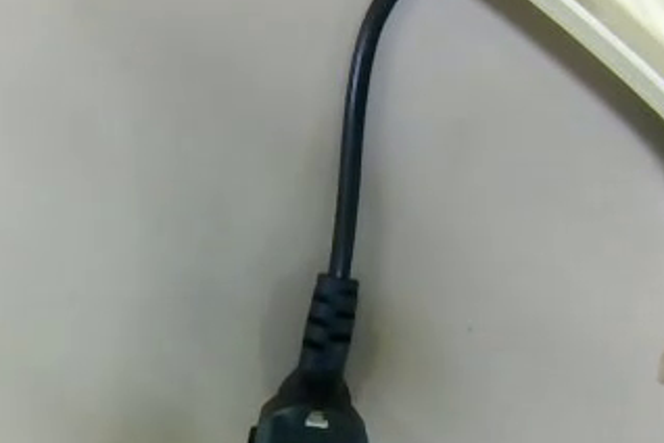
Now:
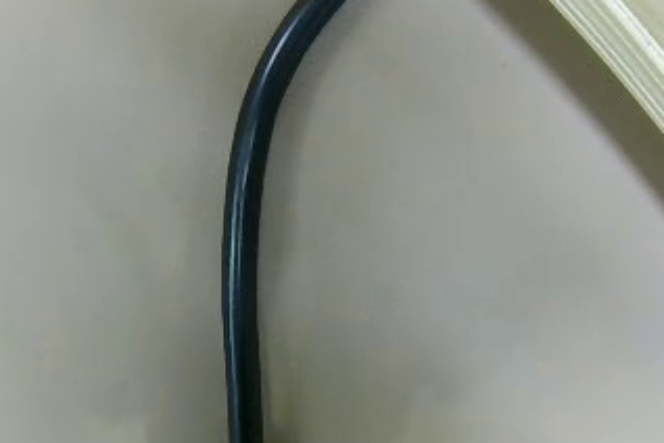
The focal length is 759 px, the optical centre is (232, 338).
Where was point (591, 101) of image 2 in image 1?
[498, 6]
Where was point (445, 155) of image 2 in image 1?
[410, 46]
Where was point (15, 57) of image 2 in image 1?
[152, 12]
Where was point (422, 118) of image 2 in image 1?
[393, 26]
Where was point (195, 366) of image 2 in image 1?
[270, 189]
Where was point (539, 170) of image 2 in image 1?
[471, 50]
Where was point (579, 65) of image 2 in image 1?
out of view
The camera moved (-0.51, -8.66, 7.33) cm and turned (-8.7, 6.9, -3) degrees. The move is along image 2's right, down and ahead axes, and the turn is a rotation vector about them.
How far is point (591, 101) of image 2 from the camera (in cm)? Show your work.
In image 1: (498, 6)
Lens distortion: too large to triangulate
Depth ≈ 13.1 cm
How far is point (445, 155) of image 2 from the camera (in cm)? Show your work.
In image 1: (410, 46)
Lens distortion: too large to triangulate
Depth ≈ 13.6 cm
